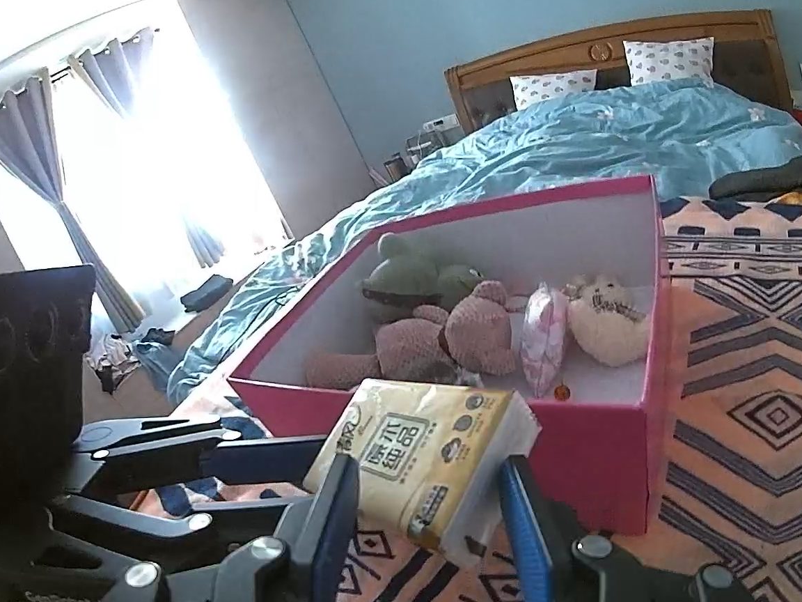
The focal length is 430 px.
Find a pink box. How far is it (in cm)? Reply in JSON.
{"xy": [582, 458], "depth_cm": 17.2}
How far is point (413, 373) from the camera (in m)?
0.349
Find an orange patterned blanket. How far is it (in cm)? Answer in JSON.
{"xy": [791, 424], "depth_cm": 19.1}
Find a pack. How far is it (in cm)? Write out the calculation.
Pixel: (422, 458)
Edges: (387, 529), (455, 386)
Apparent size = sqrt((455 - 387)^2 + (529 - 386)^2) = 158 px
Actual size ≈ 4.9 cm
Distance from the camera = focal length * actual size / apparent size = 430 * 4.9 / 158 = 13.3 cm
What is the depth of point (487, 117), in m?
2.056
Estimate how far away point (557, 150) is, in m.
0.993
